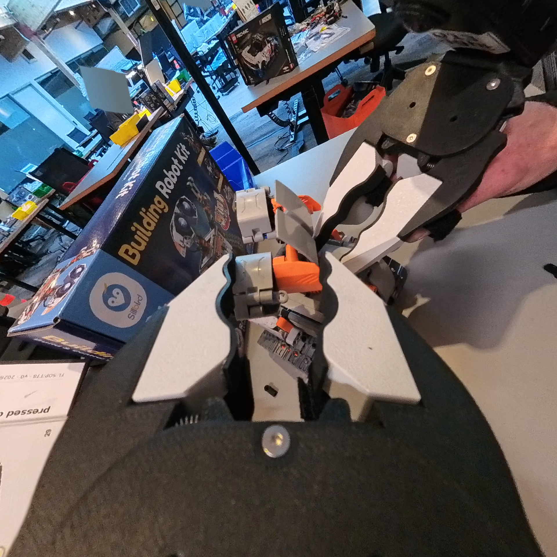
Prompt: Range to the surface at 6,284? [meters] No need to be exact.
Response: 4.1

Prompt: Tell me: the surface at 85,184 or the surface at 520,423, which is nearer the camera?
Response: surface at 520,423

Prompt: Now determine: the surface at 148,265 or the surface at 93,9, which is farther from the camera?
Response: surface at 93,9

